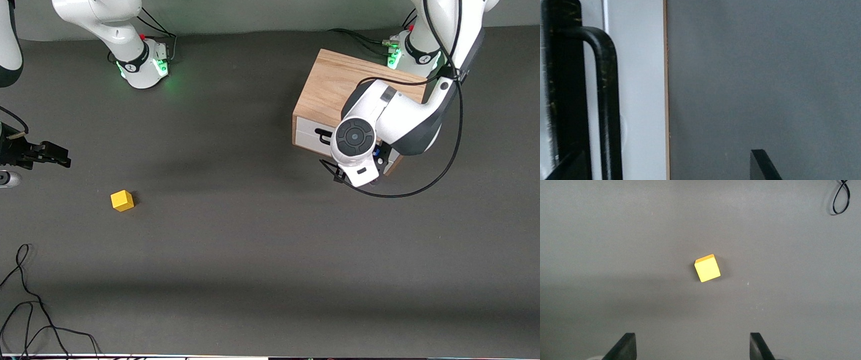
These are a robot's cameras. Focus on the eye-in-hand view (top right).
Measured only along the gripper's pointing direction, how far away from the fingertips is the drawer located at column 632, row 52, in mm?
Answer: 83 millimetres
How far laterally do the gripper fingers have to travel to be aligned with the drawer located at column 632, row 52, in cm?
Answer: left by 4 centimetres
